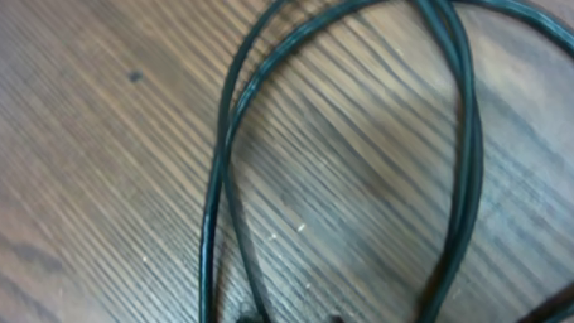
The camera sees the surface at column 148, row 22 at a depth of 6 in.
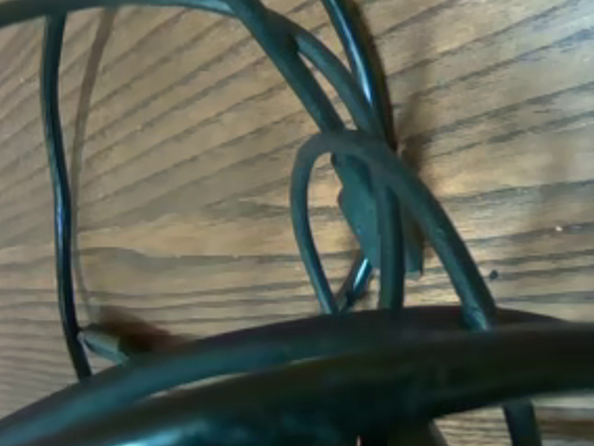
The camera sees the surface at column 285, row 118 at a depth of 6 in.
